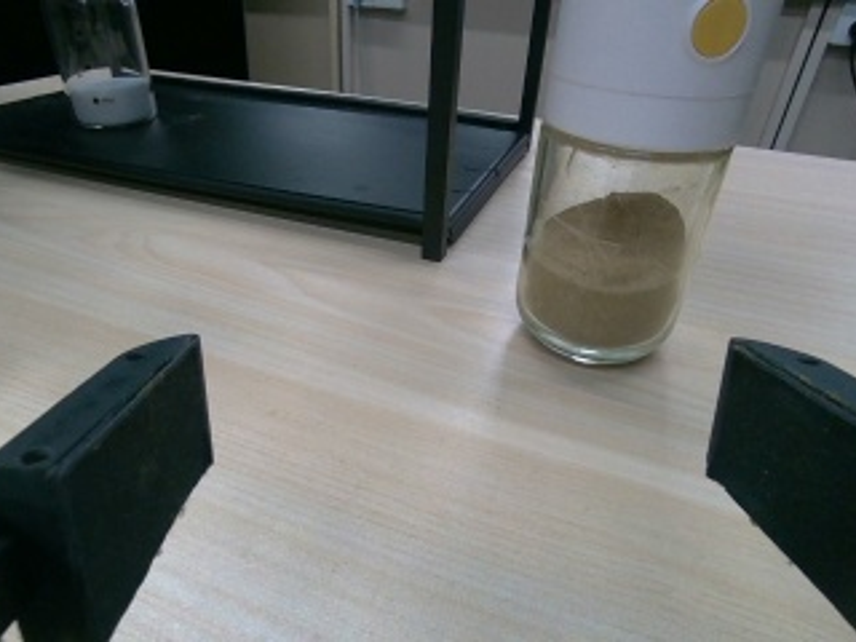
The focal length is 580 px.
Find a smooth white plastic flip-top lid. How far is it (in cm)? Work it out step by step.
Location: (654, 60)
Opposite edges: (547, 76), (755, 76)
Span in the image = 755 - 547 = 208 px
Real span: about 5.7 cm
Distance = focal length * real span / span in the image = 580 * 5.7 / 208 = 15.9 cm
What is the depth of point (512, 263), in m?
0.283
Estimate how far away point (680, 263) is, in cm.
19.0
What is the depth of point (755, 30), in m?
0.151
